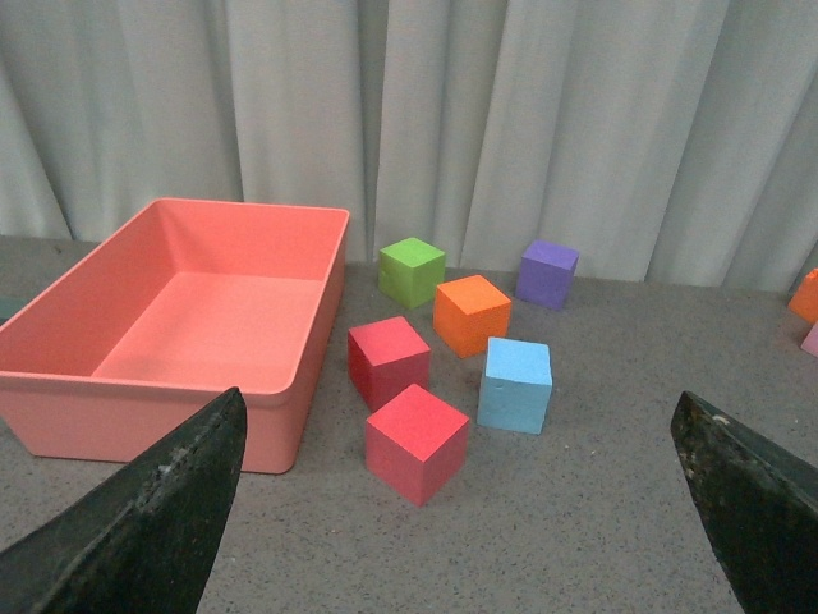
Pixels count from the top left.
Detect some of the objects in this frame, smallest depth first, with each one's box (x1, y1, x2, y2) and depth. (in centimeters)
1. pink cube: [366, 385, 469, 507], 38.2 cm
2. light blue cube: [477, 338, 552, 435], 44.0 cm
3. red cube: [348, 316, 431, 412], 46.1 cm
4. orange cube: [433, 275, 511, 358], 52.8 cm
5. pink cube: [801, 324, 818, 357], 60.7 cm
6. green cube: [378, 238, 446, 308], 61.1 cm
7. gray curtain: [0, 0, 818, 292], 61.5 cm
8. pink plastic bin: [0, 198, 349, 473], 62.0 cm
9. purple cube: [515, 240, 579, 310], 63.7 cm
10. orange cube: [789, 269, 818, 325], 67.2 cm

